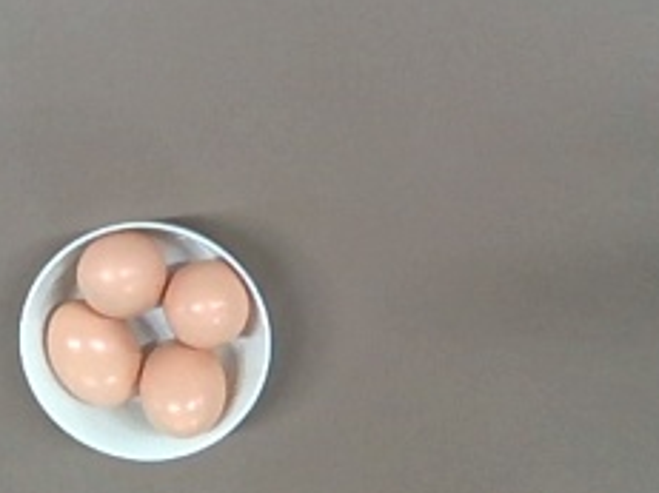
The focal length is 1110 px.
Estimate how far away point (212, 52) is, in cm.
54.3
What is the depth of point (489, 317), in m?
0.564
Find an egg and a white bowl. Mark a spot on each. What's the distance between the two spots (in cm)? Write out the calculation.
Egg: pixel (95, 354), depth ~ 52.1 cm
White bowl: pixel (115, 431), depth ~ 53.5 cm
Gap across the image ~ 4.1 cm
Depth gap = 53.5 - 52.1 = 1.4 cm
Total distance = sqrt(gap across the image**2 + depth gap**2) = sqrt(4.1**2 + 1.4**2) = 4.3 cm
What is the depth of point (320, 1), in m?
0.537
